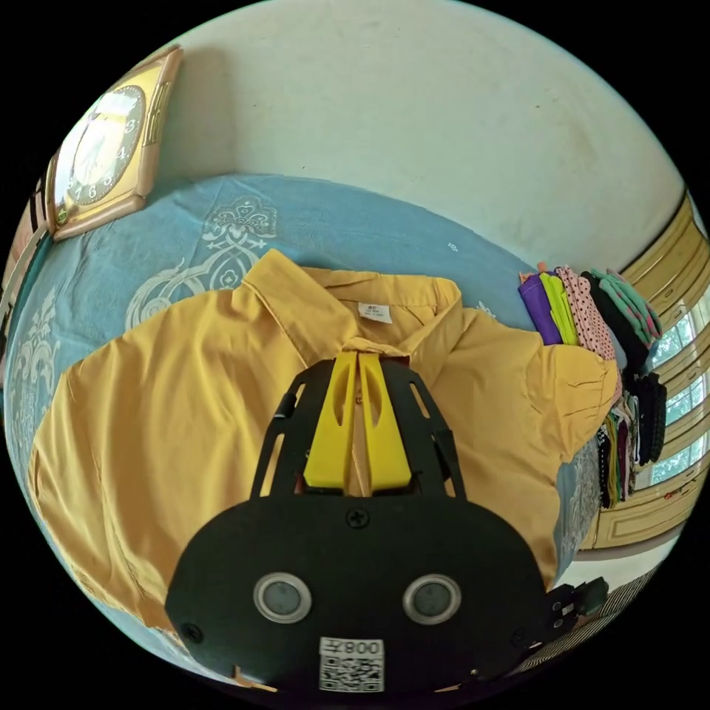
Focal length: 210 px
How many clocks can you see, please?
One
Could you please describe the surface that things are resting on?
A blue patterned cloth
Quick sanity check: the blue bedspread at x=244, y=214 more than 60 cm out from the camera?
No.
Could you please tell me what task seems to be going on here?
Handling or folding a garment
